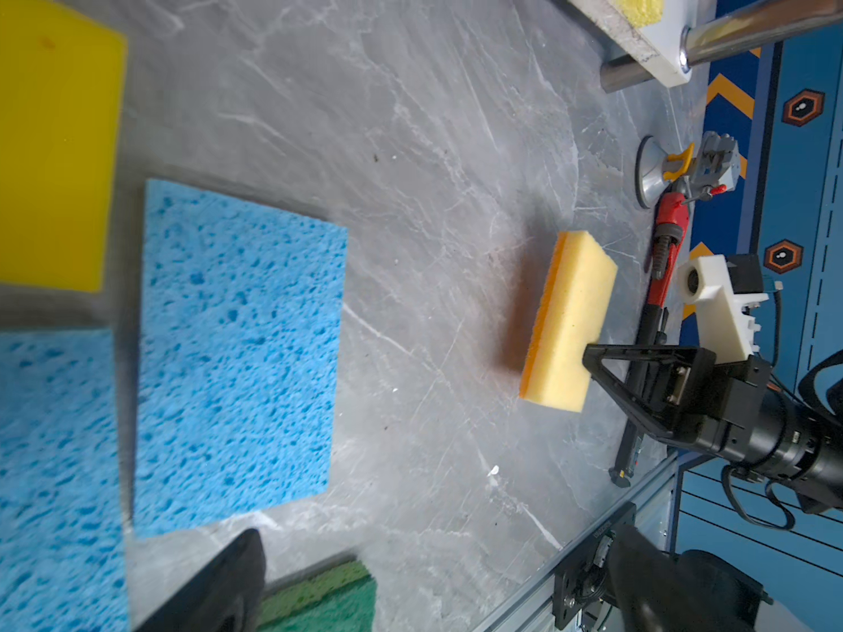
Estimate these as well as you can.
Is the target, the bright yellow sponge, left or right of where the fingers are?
Left.
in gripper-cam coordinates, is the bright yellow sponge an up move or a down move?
Up.
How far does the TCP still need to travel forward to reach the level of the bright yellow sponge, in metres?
0.047 m.
